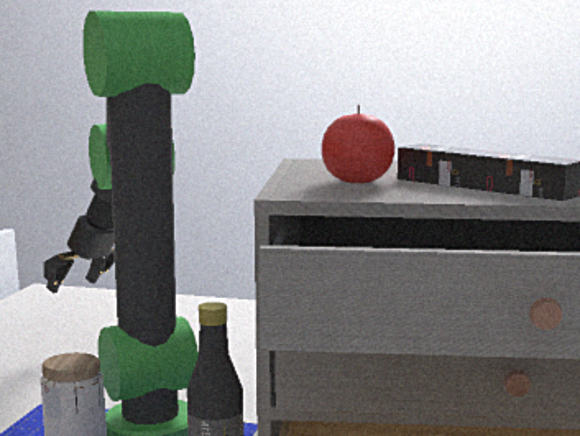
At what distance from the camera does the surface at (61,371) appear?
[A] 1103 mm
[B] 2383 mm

A

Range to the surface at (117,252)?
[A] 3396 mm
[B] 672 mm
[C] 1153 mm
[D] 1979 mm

C

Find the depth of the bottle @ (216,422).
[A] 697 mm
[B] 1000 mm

B

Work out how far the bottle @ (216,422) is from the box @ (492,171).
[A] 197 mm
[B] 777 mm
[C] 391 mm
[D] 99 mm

C

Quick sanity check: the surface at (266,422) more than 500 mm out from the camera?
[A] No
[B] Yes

B

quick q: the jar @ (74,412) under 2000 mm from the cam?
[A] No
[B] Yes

B

